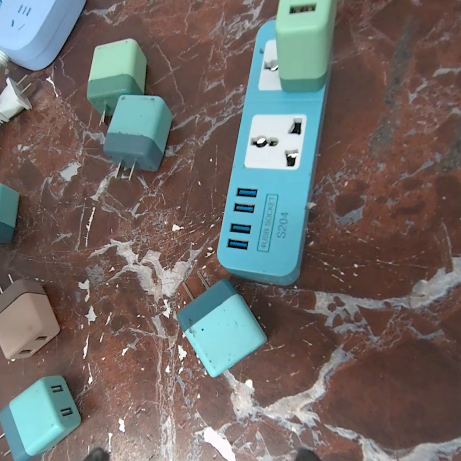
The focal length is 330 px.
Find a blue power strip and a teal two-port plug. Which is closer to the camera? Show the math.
Blue power strip: at (262, 239), depth: about 19.8 cm
Teal two-port plug: at (39, 416), depth: about 23.5 cm
Compare the depths: 19.8 < 23.5
Closer to the camera: blue power strip
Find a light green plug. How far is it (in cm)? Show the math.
Location: (304, 26)
Opposite edges: (276, 37), (332, 37)
Apparent size = 332 - 276 = 56 px
Physical size: about 2.8 cm
Distance from the camera = focal length * physical size / apparent size = 330 * 2.8 / 56 = 16.5 cm
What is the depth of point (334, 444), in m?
0.196
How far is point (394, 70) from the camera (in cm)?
21.8
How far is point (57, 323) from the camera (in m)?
0.273
